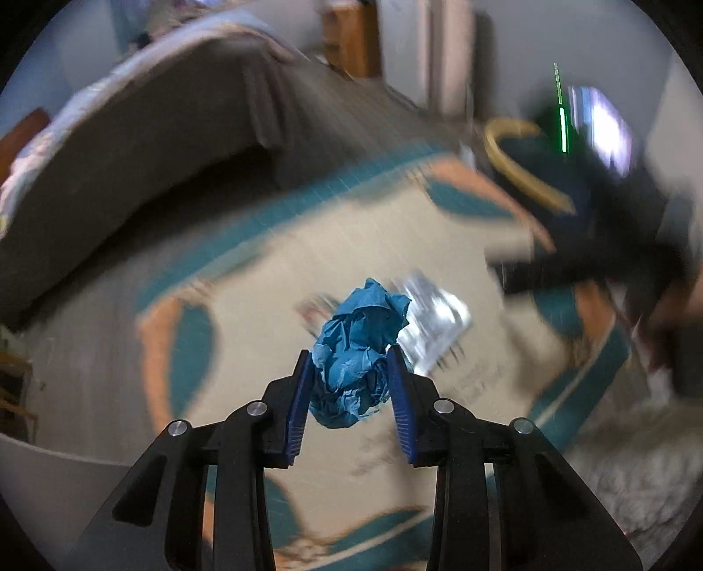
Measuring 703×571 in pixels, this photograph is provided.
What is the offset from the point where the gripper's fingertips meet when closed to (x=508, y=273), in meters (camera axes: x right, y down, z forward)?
(0.095, -0.045, 0.013)

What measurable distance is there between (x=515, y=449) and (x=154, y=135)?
2.704ft

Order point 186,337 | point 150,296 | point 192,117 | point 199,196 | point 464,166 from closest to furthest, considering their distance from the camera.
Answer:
point 186,337 → point 150,296 → point 464,166 → point 192,117 → point 199,196

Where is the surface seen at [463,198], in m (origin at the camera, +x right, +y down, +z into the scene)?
(0.145, -0.118, 0.316)

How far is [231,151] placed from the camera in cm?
59.5

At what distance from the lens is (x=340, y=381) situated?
0.112m

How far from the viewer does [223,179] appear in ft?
2.612

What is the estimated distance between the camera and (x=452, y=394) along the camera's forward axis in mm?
211

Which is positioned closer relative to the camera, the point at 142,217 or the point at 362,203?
the point at 362,203

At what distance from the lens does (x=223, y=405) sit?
8.71 inches

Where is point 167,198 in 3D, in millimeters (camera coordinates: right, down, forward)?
(-692, -344, 799)

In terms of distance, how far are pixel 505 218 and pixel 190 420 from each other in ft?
1.392

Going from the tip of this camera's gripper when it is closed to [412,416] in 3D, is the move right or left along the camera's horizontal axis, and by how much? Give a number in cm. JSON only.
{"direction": "right", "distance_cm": 1.9}

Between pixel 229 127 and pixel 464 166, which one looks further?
pixel 229 127

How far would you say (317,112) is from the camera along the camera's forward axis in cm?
100.4

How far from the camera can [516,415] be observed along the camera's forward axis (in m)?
0.189

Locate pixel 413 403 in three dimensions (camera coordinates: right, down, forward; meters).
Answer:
(0.020, 0.036, 0.079)

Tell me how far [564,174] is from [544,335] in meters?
0.407

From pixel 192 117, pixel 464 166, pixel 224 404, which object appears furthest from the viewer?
pixel 192 117

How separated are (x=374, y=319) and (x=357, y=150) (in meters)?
0.818

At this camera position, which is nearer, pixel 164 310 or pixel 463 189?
pixel 164 310

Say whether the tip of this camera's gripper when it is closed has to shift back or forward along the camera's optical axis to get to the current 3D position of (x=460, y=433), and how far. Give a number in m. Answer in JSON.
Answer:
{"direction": "back", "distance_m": 0.068}

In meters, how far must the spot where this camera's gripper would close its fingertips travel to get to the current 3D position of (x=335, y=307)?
0.139

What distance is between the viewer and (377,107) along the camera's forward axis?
3.222ft

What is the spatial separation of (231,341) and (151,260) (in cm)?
63.7

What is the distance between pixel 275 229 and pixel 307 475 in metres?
0.267

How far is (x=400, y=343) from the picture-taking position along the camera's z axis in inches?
9.15
